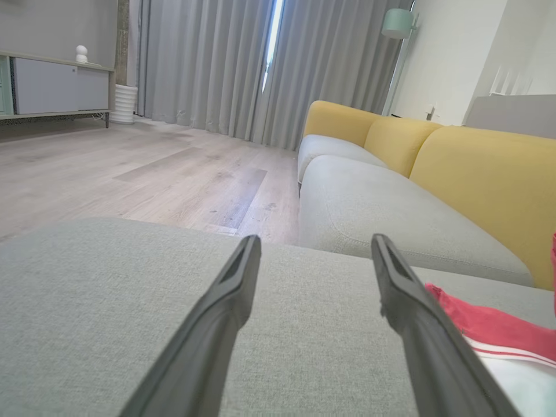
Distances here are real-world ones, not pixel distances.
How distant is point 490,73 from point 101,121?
3236 millimetres

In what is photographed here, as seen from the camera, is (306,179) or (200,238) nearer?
(200,238)

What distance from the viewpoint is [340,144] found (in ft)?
7.214

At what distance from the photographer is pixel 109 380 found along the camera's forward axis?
0.195m

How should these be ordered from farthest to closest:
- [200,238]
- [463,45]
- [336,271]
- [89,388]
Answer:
[463,45], [200,238], [336,271], [89,388]

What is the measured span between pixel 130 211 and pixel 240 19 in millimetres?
2940

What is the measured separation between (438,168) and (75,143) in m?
2.271

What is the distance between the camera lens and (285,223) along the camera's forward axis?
4.781 feet

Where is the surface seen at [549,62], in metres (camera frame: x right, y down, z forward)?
(1.496, -0.819, 1.371)

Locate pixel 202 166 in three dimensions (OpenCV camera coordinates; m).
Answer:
(-0.539, -0.305, 2.158)

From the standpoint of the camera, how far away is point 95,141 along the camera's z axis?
2.193 metres

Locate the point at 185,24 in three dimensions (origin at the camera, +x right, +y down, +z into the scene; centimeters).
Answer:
(-102.6, -206.2, 334.5)

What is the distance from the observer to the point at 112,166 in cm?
175.2

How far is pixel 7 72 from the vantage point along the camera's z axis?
1657 millimetres

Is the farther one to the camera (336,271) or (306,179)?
(306,179)

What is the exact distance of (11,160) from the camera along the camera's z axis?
154.9 cm

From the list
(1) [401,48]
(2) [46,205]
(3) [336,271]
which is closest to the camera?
(3) [336,271]

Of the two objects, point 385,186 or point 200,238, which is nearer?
point 200,238

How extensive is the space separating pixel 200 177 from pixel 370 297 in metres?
1.690

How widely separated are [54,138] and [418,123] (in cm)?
240.7

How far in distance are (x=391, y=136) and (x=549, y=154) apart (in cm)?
135.0

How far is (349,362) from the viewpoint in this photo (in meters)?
0.229

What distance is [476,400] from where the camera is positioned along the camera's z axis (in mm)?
47
